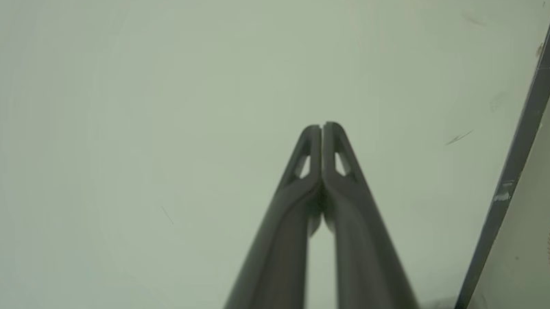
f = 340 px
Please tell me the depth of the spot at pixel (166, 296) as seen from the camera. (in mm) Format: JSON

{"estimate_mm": 950}

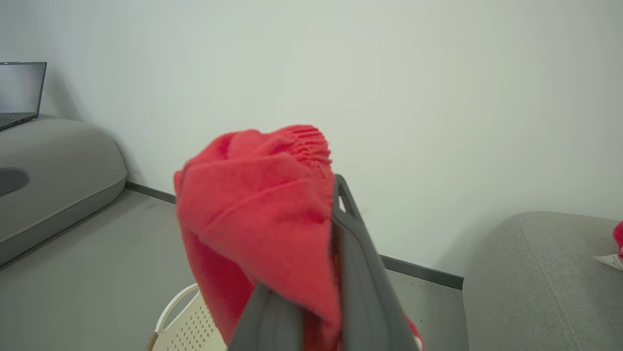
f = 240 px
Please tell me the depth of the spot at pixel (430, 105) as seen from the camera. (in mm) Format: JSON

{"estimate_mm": 438}

